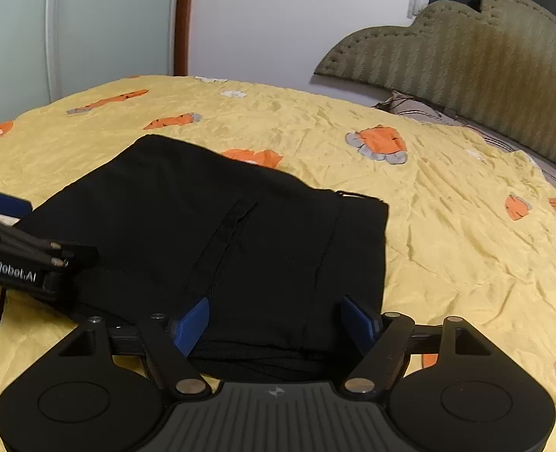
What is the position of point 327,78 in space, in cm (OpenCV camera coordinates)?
(23.3, -69.5, 121.7)

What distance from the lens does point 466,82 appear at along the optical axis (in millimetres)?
961

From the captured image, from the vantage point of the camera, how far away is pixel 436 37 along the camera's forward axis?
90.4 centimetres

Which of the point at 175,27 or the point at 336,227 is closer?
the point at 336,227

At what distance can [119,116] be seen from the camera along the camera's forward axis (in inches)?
16.79

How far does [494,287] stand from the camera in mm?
200

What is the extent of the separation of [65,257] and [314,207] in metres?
0.17

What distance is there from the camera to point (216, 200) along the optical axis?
213mm

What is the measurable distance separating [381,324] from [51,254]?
0.16m

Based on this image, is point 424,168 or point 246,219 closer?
point 246,219

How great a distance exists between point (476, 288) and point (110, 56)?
4.409 ft

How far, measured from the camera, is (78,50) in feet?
2.35

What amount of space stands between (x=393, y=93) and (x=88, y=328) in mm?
1330

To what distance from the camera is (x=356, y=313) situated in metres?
0.11

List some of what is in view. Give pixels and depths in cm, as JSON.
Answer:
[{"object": "headboard", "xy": [483, 62], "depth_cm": 87.3}, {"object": "pants", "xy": [218, 239], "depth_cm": 18.3}]

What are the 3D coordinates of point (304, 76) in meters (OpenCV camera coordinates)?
(0.129, -0.716, 1.245)

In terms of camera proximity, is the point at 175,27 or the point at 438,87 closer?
the point at 438,87

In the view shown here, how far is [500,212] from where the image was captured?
12.36 inches
